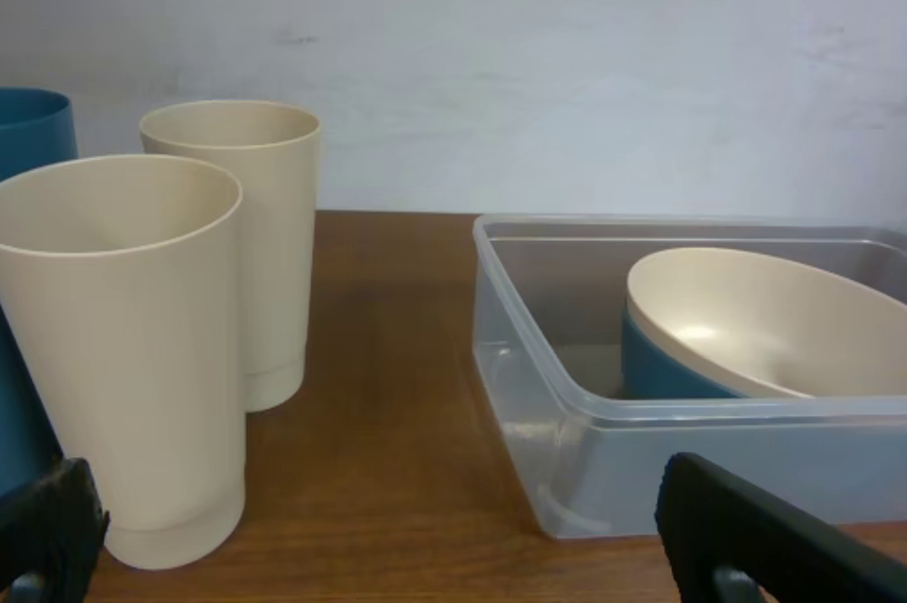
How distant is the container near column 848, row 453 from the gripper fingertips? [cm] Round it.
~27cm
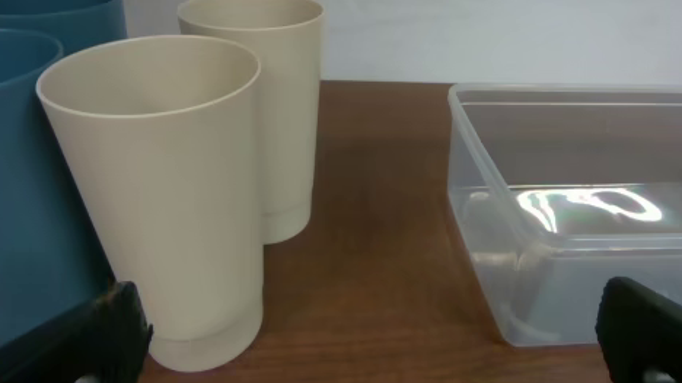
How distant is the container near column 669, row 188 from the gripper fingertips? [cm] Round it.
~45cm
